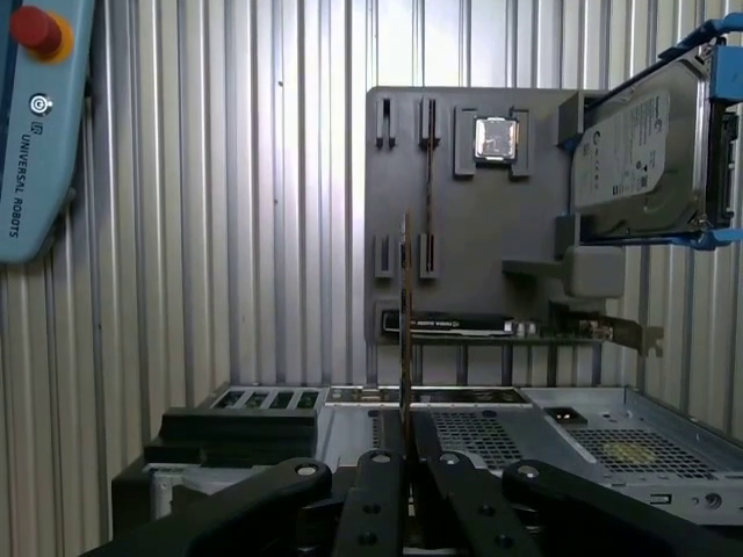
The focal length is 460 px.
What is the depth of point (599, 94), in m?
0.34
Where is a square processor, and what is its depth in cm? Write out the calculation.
Pixel: (496, 134)
Opposite edges: (496, 117), (496, 161)
Apparent span = 161 - 117 = 44 px
True span: about 3.5 cm
Distance from the camera = focal length * true span / apparent span = 460 * 3.5 / 44 = 36.6 cm
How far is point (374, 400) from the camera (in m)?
0.35
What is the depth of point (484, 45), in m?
0.38
